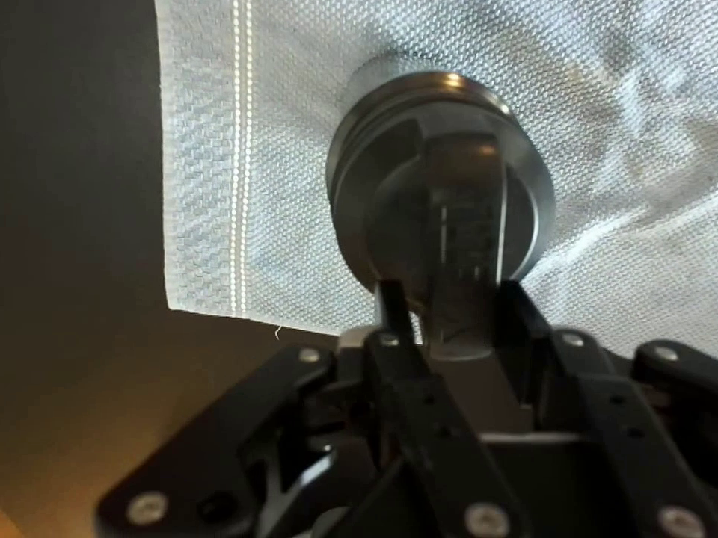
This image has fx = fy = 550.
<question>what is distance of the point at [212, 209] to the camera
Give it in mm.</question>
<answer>Roughly 433 millimeters.</answer>
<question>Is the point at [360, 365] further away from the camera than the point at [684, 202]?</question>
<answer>No.</answer>
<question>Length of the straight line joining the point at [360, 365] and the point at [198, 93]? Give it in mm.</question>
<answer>Roughly 331 millimeters.</answer>
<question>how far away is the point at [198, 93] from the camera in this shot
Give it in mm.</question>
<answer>Roughly 399 millimeters.</answer>
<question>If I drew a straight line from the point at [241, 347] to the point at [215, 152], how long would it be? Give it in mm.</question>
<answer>Roughly 173 millimeters.</answer>
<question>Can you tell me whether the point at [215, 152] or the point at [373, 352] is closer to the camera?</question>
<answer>The point at [373, 352].</answer>
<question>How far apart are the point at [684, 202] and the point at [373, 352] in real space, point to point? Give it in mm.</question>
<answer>Roughly 402 millimeters.</answer>
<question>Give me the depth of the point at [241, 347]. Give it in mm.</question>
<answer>Roughly 486 millimeters.</answer>
